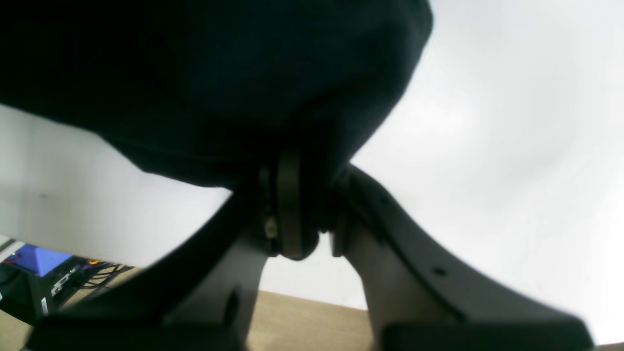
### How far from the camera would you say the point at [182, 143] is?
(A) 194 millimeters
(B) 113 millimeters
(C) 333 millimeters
B

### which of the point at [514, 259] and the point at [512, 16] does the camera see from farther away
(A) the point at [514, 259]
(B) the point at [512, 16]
A

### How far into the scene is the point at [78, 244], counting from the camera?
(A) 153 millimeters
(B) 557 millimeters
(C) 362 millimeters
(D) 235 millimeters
A

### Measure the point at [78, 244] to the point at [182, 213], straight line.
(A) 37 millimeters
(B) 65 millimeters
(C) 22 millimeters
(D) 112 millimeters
B

